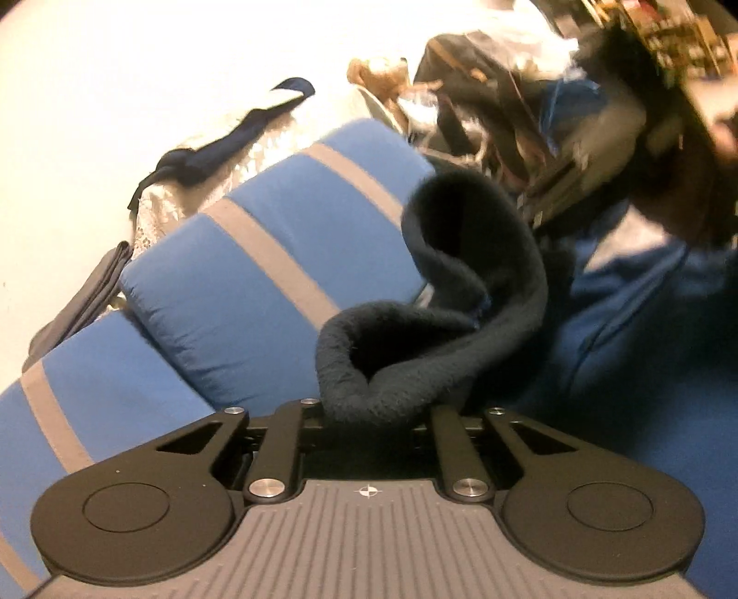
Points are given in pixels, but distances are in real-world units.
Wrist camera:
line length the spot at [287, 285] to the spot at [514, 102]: 57.0 centimetres
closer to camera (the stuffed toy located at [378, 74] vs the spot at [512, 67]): the spot at [512, 67]
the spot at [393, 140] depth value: 62.4 centimetres
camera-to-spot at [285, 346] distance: 43.8 centimetres
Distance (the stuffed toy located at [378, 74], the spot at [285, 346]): 85.4 centimetres
